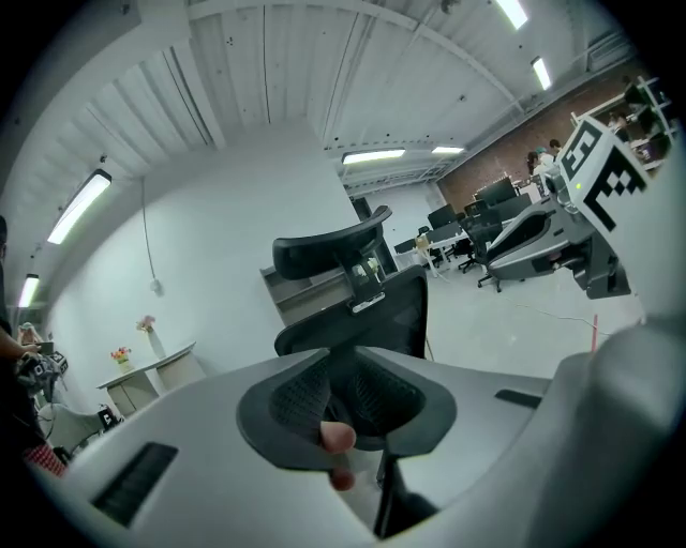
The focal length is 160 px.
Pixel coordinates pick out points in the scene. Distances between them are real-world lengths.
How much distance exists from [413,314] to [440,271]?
3812 millimetres

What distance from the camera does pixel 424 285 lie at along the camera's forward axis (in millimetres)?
511

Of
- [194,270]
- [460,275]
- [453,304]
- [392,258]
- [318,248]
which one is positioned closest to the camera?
[318,248]

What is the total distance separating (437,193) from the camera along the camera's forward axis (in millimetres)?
5034

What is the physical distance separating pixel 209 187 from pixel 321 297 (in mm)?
1413

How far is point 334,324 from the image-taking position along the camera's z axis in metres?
0.395

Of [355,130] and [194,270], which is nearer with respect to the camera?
[194,270]

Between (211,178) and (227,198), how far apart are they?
12.33 inches

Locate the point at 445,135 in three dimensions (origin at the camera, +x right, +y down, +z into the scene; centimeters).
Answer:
(239.2, -319.8, 271.6)

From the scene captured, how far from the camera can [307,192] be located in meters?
1.349

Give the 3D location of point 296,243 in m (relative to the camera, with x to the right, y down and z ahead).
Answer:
(-0.092, -0.057, 0.313)

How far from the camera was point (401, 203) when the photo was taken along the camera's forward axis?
4.595 m

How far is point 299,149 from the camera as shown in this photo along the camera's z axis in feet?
4.486

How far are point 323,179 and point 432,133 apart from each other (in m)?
3.183

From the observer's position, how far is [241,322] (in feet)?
3.599

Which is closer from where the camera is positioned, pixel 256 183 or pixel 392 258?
pixel 256 183

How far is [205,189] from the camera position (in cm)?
110.3

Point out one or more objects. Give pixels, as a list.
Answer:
- chair [371,310]
